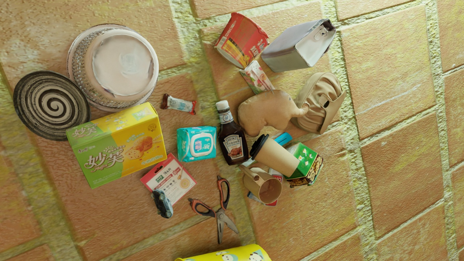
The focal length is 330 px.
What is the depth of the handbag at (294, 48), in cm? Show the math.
Edge pixels: (272, 71), (329, 19)
Actual size ≈ 22.5 cm
Apparent size = √((329 − 272)² + (71 − 19)²) = 77 px
Depth = focal length × actual size ÷ apparent size = 330 × 22.5 ÷ 77 = 96.4 cm
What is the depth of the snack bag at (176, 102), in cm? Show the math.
Edge pixels: (161, 101), (195, 107)
Actual size ≈ 9.5 cm
Apparent size = √((195 − 161)² + (107 − 101)²) = 35 px
Depth = focal length × actual size ÷ apparent size = 330 × 9.5 ÷ 35 = 89.6 cm
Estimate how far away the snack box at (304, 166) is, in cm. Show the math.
Edge pixels: (299, 142), (299, 185)
Actual size ≈ 14.1 cm
Apparent size = 185 − 142 = 43 px
Depth = focal length × actual size ÷ apparent size = 330 × 14.1 ÷ 43 = 108.2 cm
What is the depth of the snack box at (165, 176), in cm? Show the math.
Edge pixels: (151, 192), (182, 165)
Actual size ≈ 11.6 cm
Apparent size = √((182 − 151)² + (192 − 165)²) = 41 px
Depth = focal length × actual size ÷ apparent size = 330 × 11.6 ÷ 41 = 93.4 cm
